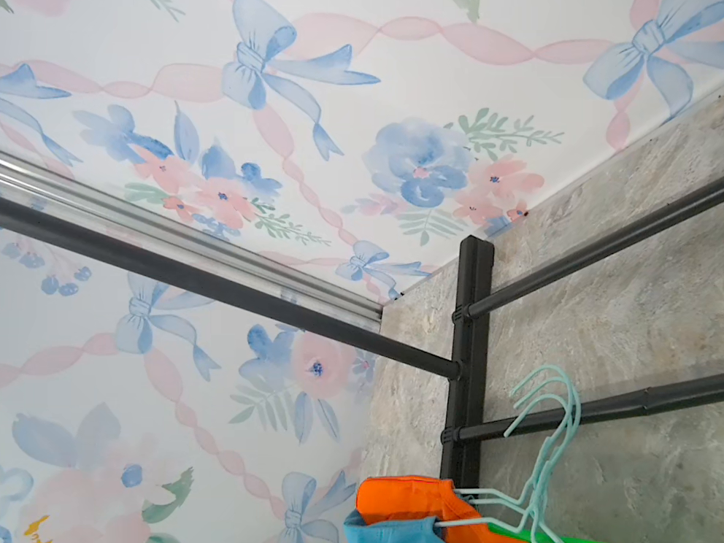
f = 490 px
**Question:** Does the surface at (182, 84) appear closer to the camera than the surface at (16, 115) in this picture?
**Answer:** Yes

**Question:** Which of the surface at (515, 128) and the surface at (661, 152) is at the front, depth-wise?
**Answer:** The surface at (661, 152)

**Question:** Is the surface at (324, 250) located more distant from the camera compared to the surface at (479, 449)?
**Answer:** Yes

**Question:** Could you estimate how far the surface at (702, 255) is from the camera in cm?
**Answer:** 38.7 cm

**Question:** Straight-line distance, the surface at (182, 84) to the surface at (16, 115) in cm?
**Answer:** 26.8 cm

